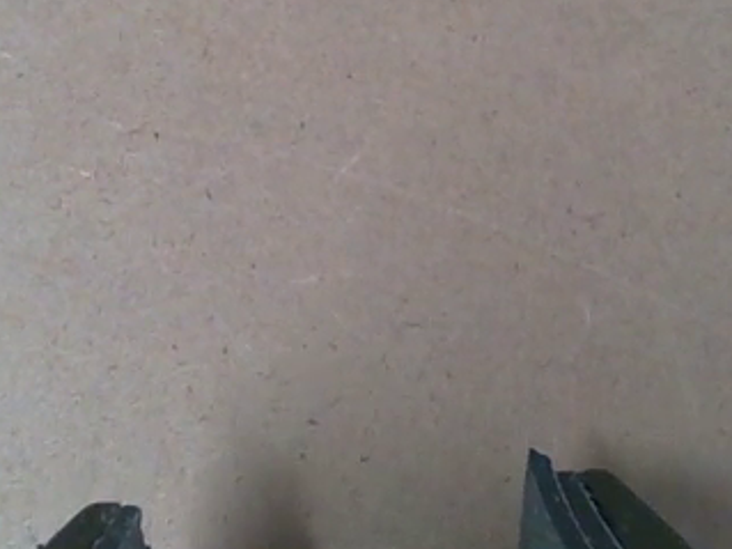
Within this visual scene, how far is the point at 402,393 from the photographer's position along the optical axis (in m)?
0.106

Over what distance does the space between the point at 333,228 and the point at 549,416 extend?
0.030 m

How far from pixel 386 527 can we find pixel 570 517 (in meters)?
0.024

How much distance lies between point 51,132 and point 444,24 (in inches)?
1.93

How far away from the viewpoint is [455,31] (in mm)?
111

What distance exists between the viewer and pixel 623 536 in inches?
3.17

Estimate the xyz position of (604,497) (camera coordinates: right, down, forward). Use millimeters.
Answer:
(21, 19, 89)

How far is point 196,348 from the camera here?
0.111 metres

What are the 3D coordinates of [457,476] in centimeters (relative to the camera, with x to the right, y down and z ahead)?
(0.9, 2.1, 10.3)

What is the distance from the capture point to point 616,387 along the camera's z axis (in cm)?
10.2

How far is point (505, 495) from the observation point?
10.3 centimetres

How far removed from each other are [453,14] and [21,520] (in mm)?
76

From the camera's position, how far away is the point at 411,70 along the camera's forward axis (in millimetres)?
111

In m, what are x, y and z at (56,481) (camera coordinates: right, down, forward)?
(-0.036, 0.024, 0.113)

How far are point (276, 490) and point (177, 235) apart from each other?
0.100ft

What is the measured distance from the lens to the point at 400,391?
0.347 feet

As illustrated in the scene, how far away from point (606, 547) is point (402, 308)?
3.6cm

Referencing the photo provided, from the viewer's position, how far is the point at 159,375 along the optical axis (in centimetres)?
11.2
